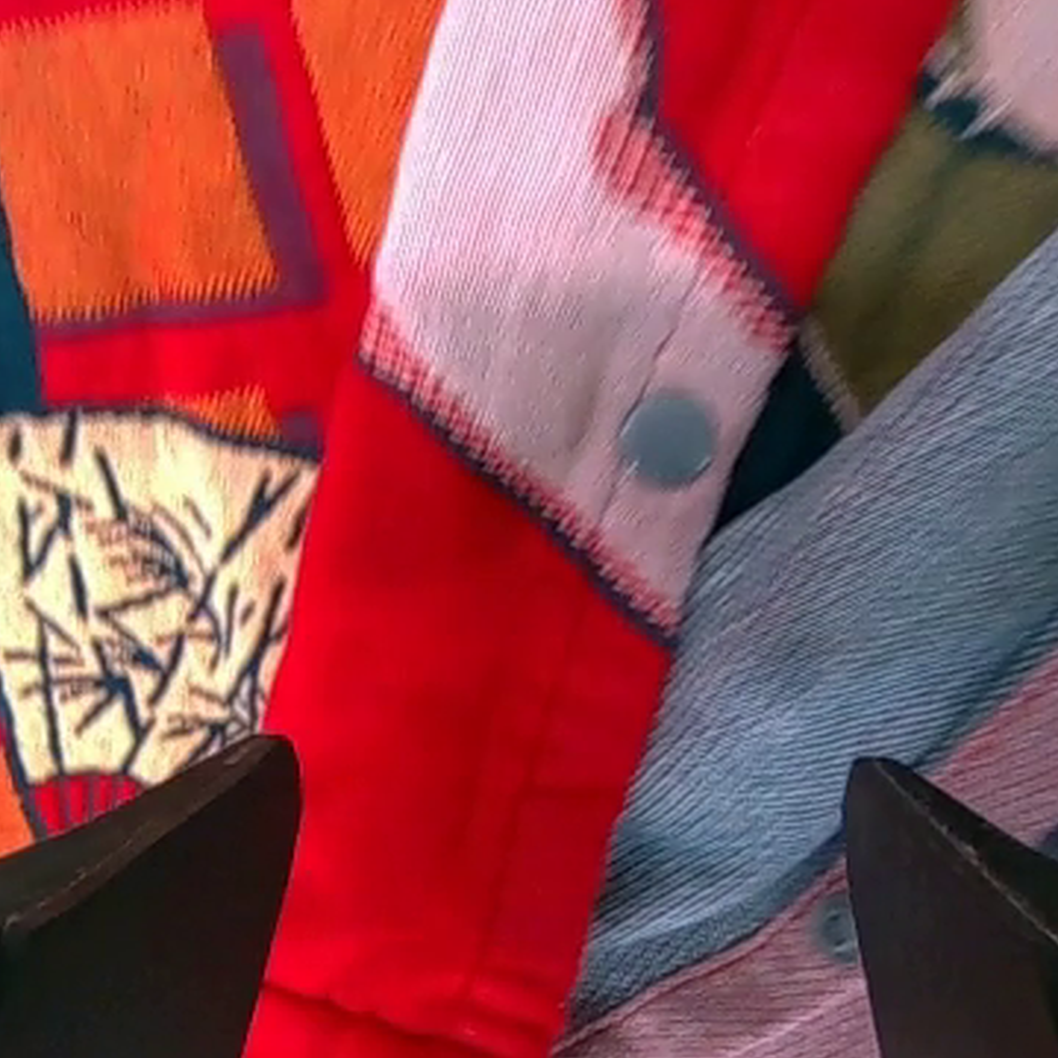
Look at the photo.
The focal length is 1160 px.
The real-world width of the snap button is close to 1.4 cm.
From the look of it, the snap button is 17.3 cm from the camera.
